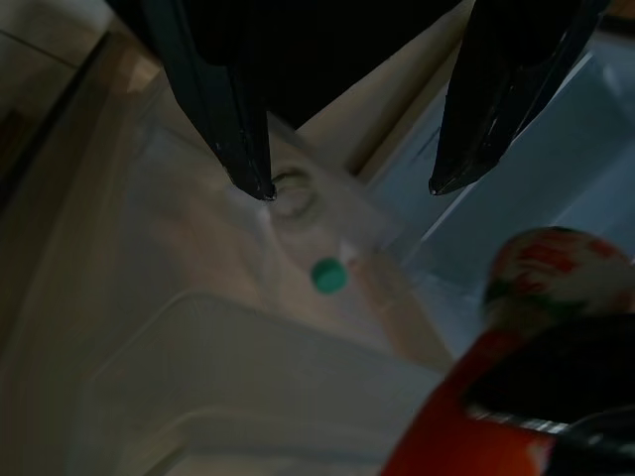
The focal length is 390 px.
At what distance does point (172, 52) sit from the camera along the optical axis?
65mm

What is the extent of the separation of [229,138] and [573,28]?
0.209ft

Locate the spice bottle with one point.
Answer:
(516, 327)

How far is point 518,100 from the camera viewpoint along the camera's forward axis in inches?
2.84

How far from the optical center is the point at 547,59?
0.07 m

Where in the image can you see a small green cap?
[328, 275]

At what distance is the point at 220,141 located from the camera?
8.3 cm

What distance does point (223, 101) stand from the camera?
0.238 feet

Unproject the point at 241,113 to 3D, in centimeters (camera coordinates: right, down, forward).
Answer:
(-1.5, -2.5, 7.6)

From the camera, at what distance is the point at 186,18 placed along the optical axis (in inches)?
2.40

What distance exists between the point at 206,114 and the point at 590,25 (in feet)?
0.22

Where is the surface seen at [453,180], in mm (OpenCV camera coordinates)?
(34, -16, 98)

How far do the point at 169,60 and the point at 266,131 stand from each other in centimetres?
3.0

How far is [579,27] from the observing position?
0.06 m

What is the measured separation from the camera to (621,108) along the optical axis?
0.59m
